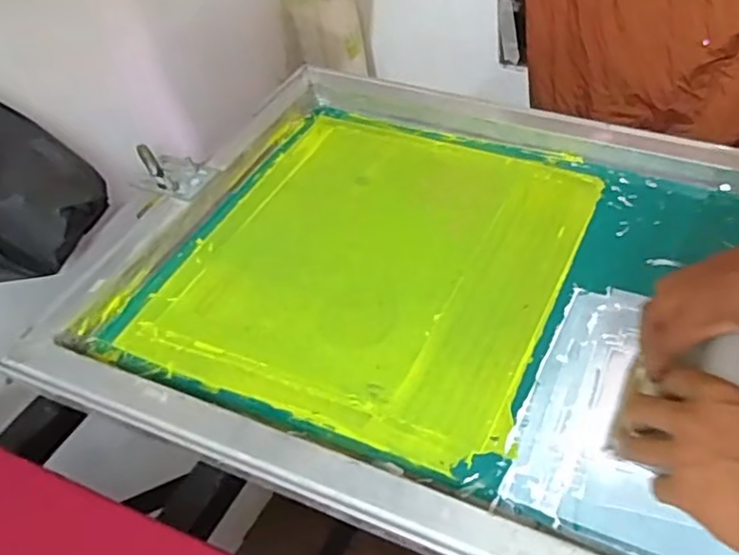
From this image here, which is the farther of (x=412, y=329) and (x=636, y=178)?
(x=636, y=178)

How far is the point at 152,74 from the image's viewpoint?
0.840 metres

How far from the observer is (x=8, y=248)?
62.9 cm

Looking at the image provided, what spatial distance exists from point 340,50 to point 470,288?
0.582m

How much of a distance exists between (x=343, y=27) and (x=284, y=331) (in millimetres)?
588

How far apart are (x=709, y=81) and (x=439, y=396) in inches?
20.83

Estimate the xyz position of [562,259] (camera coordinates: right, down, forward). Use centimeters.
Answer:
(18.2, -1.7, 56.1)

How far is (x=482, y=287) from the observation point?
56.2 centimetres

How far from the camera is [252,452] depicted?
1.550 feet

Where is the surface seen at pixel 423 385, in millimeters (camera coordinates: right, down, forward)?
(46, 87, 504)

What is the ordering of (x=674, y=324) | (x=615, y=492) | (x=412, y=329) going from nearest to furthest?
1. (x=674, y=324)
2. (x=615, y=492)
3. (x=412, y=329)

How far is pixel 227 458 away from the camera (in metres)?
0.479

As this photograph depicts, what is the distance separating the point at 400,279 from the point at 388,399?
0.132m

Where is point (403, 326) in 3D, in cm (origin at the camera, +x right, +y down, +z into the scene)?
(3.3, 4.3, 55.3)

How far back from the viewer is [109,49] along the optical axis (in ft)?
2.570

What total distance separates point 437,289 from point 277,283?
0.500 feet

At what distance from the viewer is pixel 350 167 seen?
0.703 meters

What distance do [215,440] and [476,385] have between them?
0.198 m

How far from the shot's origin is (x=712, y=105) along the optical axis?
0.714 metres

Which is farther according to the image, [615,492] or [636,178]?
[636,178]

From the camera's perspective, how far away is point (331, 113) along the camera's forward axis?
2.557ft

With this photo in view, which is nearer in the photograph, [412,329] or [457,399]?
[457,399]

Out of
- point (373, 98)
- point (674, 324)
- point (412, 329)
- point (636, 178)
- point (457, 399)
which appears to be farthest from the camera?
point (373, 98)
